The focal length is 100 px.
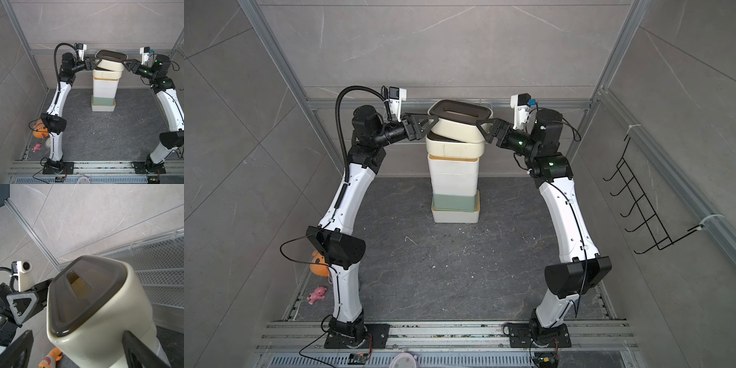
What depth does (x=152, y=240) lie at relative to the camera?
30.8 centimetres

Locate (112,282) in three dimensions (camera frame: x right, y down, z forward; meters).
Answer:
(0.018, 0.006, 0.101)

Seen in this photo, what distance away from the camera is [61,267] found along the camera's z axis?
774mm

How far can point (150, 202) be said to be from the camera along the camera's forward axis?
27.4 centimetres

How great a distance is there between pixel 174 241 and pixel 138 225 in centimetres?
10.2

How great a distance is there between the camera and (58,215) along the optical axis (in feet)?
1.503

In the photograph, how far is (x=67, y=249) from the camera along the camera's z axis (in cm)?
60.4

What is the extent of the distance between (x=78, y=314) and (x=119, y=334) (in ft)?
0.129

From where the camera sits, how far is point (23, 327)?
0.649 meters

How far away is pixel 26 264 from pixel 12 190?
573 mm

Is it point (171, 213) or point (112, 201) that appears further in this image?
point (112, 201)

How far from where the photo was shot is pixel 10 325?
0.248 meters

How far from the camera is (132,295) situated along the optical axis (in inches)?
3.77

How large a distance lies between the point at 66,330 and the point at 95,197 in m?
0.367

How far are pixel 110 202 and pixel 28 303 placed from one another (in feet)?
1.104

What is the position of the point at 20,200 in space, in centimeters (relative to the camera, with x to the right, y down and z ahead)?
(-40.4, -39.9, 53.6)

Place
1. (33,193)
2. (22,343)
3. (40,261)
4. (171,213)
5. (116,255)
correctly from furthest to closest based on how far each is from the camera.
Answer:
(40,261), (33,193), (116,255), (171,213), (22,343)

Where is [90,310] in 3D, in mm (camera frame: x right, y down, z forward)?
(-2, 27, 88)

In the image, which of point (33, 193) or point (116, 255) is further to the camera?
point (33, 193)

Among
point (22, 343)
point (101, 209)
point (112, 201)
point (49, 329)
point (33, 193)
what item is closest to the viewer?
point (22, 343)

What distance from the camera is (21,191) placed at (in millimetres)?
488

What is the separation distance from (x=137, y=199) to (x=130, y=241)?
0.116 metres

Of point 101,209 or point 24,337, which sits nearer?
point 24,337
